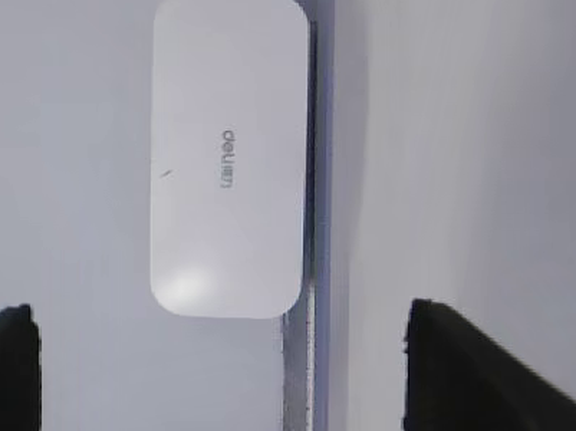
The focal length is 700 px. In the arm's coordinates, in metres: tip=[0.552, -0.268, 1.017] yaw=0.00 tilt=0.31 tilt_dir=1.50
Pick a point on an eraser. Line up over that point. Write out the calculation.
Eraser: pixel (229, 154)
Where the gripper would land: (204, 217)
Error right in the picture ~ 0.010 m
Error up in the picture ~ 0.026 m
Picture right, in the arm's axes = (cos(yaw), sin(yaw)) = (cos(0.00), sin(0.00)) = (1.000, 0.000)
Picture up, in the arm's axes = (-sin(yaw), cos(yaw)) = (0.000, 1.000)
Move = error right * picture right + error up * picture up = 0.010 * (1.000, 0.000) + 0.026 * (0.000, 1.000) = (0.010, 0.026) m
Target = tip + move = (0.552, -0.268) + (0.010, 0.026) = (0.562, -0.242) m
Distance to move = sqrt(0.010**2 + 0.026**2) = 0.028 m
Lined up already (within 0.02 m)? 0.028 >= 0.02, so no
